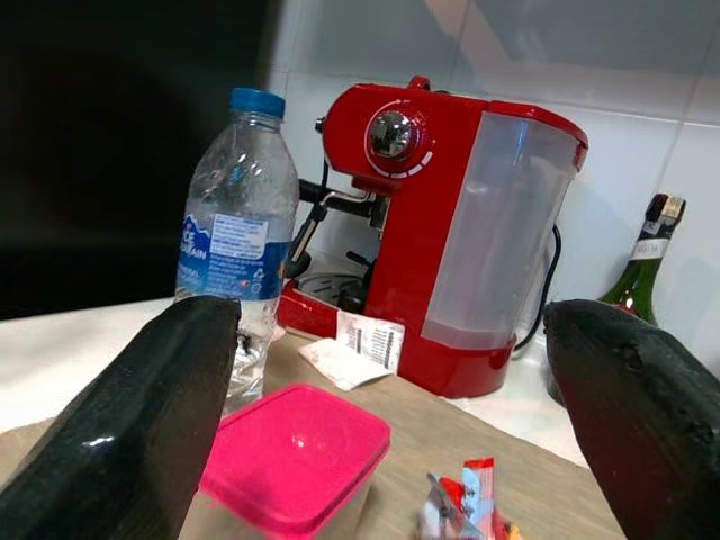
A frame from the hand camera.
What distance separates the red coffee machine seen at (450, 241) from the pink-lidded container seen at (295, 456)?
=> 27.4 cm
Estimate depth: the red coffee machine seen at (450, 241).
=> 41.7 cm
What's the camera's distance to the pink-lidded container seen at (295, 456)?
=> 18.8 cm
Depth estimate for the surface at (356, 484), please.
=> 18.5 cm
How far away does the surface at (695, 124) sit from the point where this was shot?
=> 52.6 cm
quick q: the surface at (390, 98) under 30 cm from the cam? (Y/N)
=> N
